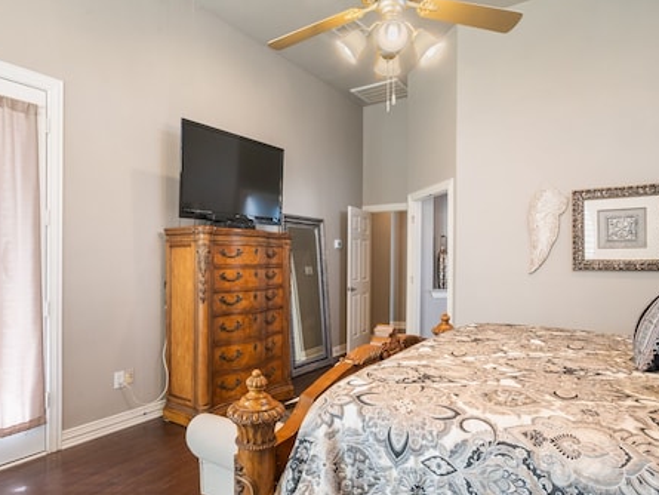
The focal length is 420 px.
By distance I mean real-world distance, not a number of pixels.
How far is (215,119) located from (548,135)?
9.20 feet

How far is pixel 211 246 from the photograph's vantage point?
9.97ft

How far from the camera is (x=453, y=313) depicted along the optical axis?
3879mm

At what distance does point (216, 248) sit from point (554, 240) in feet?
8.71

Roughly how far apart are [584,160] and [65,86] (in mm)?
3765

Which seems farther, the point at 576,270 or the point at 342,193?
the point at 342,193

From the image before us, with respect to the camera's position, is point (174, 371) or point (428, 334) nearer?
point (174, 371)

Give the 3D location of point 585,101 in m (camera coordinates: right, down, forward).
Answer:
(1.96, -1.12, 3.36)

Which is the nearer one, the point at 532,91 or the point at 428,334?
the point at 532,91

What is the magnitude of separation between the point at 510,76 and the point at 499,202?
1.06m

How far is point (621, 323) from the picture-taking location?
3196 millimetres

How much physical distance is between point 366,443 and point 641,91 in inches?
134

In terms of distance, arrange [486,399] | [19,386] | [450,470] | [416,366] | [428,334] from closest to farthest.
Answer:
[450,470], [486,399], [416,366], [19,386], [428,334]

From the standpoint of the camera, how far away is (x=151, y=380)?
3205mm

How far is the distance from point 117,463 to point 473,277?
3057mm

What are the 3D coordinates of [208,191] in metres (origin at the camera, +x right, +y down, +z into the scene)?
(-0.98, -0.44, 3.36)

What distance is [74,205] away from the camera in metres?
2.75

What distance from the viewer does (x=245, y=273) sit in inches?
131

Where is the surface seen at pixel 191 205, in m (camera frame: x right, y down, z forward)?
(-1.08, -0.33, 3.24)

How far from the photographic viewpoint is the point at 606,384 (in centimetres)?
138

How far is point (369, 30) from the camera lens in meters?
2.17

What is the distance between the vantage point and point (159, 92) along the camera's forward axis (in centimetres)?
330

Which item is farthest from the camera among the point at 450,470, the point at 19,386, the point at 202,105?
the point at 202,105
